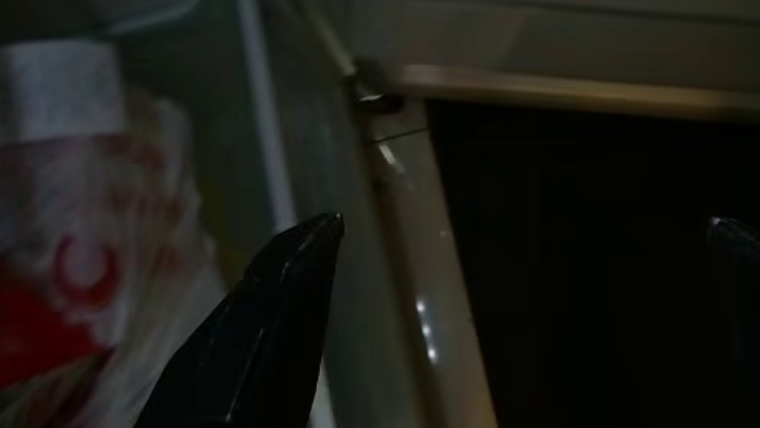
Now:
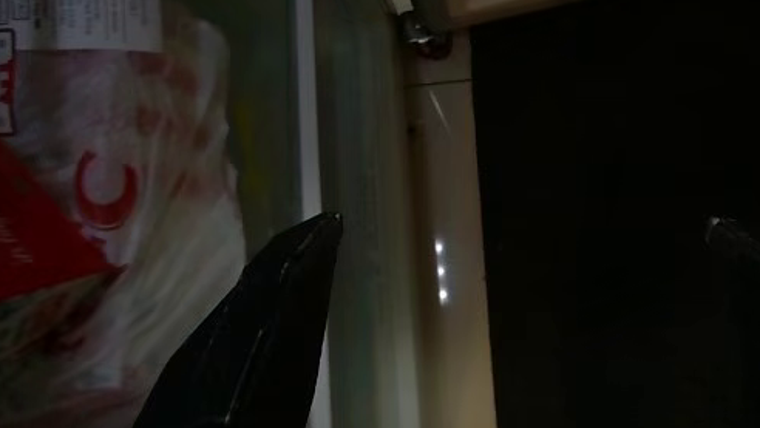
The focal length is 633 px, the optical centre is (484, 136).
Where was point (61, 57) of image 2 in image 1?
[28, 149]
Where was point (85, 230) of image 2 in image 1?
[71, 316]
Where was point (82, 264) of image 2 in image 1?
[72, 349]
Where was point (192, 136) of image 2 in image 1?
[166, 212]
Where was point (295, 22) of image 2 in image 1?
[254, 89]
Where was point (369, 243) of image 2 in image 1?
[353, 301]
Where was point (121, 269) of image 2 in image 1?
[112, 349]
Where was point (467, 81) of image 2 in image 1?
[424, 131]
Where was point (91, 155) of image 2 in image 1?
[69, 239]
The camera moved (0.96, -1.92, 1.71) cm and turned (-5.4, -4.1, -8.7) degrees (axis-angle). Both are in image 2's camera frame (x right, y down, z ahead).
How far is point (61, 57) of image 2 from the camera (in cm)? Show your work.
Match in image 1: (28, 149)
Lens distortion: small
Corrected for the turn = (28, 149) rotated by (5.4, 4.1, 8.7) degrees = (98, 27)
Parallax in x = 98 − 61 = 37 px
Pixels from centre = 98 − 484 = -386 px
Depth = (focal length × move right − pixels from centre × move ahead) ÷ parallax = (633 × 0.96 − (-386) × 1.71) ÷ 37 = (607.68 − (-660.06)) ÷ 37 = 1267.74 ÷ 37 = 34.3 cm
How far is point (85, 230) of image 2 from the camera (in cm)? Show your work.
Match in image 1: (71, 316)
Lens distortion: small
Corrected for the turn = (71, 316) rotated by (5.4, 4.1, 8.7) degrees = (123, 190)
Parallax in y = 190 − 230 = -40 px
Pixels from centre = 190 − 136 = 54 px
Depth = (focal length × move down − pixels from centre × move ahead) ÷ parallax = (633 × (-1.92) − 54 × 1.71) ÷ (-40) = (-1215.36 − 92.34) ÷ (-40) = -1307.7 ÷ (-40) = 32.7 cm
